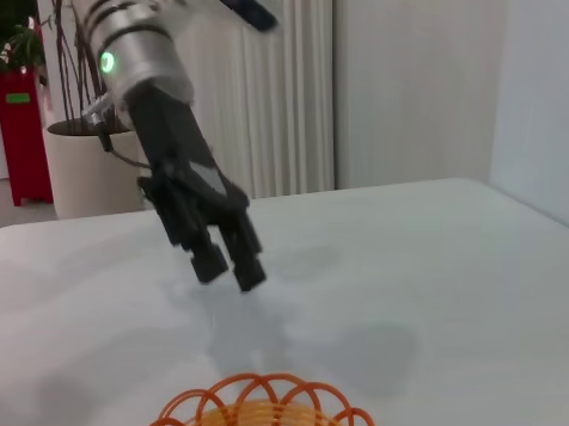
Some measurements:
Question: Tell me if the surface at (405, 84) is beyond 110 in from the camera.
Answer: no

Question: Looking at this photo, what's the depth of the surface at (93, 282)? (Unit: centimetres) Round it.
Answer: 67

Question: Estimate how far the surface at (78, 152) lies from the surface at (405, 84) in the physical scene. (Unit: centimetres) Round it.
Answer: 133

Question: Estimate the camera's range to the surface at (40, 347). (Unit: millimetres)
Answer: 550

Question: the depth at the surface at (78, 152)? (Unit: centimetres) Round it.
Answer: 232

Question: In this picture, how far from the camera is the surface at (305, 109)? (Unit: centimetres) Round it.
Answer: 182

